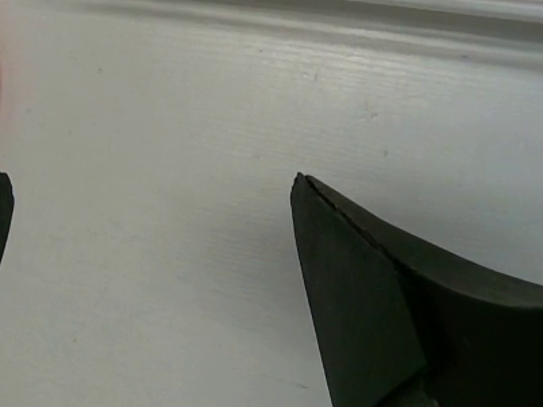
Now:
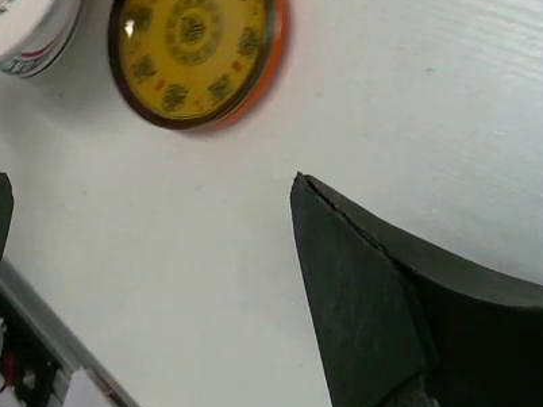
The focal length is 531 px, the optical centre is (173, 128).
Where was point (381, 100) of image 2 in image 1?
[72, 103]
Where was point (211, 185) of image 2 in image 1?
out of view
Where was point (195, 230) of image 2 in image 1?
out of view
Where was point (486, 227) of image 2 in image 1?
[164, 179]
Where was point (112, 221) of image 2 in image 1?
out of view
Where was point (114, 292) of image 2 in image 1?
out of view
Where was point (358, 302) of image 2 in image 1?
on the gripper
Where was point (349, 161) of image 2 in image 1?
[62, 158]
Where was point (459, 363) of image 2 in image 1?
on the gripper
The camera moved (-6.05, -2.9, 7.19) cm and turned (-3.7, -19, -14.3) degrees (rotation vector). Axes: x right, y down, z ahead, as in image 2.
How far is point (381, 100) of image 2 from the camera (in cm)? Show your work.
In image 1: (72, 103)
Lens distortion: small
Without the rotation = (72, 103) rotated by (3.7, 19, 14.3) degrees = (262, 67)
Disparity in x = 262 - 381 = -119 px
Pixels from centre = 262 - 173 = 89 px
Depth = (focal length * move right - pixels from centre * move ahead) / disparity = (531 * (-6.05) - 89 * 7.19) / (-119) = (-3212.55 - 639.91) / (-119) = -3852.46 / (-119) = 32.4 cm
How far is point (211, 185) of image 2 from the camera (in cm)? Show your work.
In image 1: out of view, so can't triangulate
Estimated depth ~ 40.7 cm
